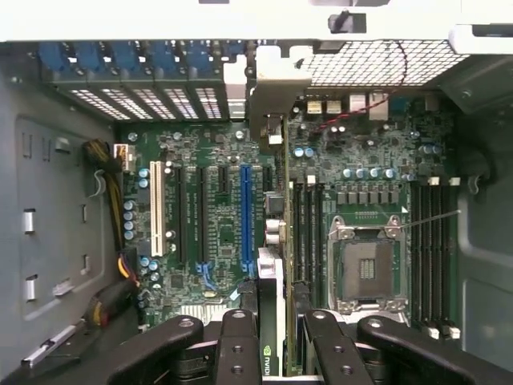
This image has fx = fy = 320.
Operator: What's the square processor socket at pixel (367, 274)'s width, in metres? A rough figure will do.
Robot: Roughly 0.05 metres.
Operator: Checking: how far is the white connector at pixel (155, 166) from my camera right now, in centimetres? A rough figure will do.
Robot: Estimated at 28 centimetres.
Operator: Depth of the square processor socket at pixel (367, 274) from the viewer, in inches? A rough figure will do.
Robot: Approximately 12 inches.
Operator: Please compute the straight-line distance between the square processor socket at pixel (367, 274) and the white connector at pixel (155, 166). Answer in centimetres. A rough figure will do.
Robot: I'd say 22 centimetres.
